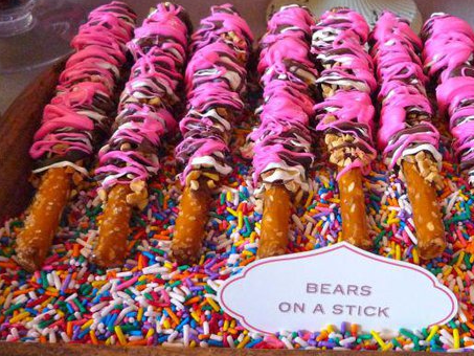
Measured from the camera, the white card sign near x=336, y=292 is 36.8cm away.
